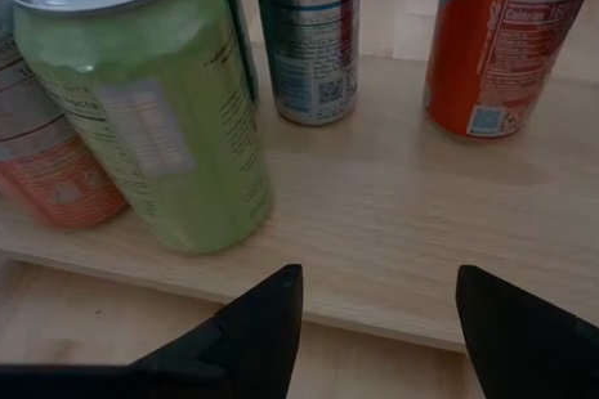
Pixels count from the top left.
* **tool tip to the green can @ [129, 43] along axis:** 32 mm.
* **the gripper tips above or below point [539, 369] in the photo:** Above.
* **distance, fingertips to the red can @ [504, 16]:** 146 mm.
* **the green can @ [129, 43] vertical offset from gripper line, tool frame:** Up by 61 mm.
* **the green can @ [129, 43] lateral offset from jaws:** Left by 72 mm.
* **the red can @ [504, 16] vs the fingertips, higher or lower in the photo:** Higher.
